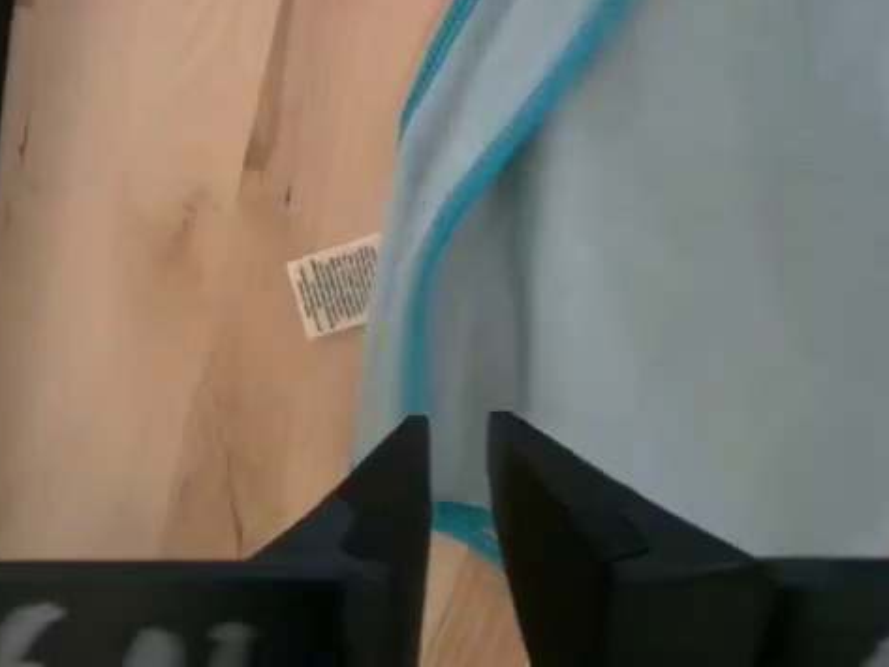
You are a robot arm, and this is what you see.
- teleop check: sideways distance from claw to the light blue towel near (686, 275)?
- 6.1 centimetres to the right or so.
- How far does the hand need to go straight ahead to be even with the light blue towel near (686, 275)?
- 5.0 centimetres.
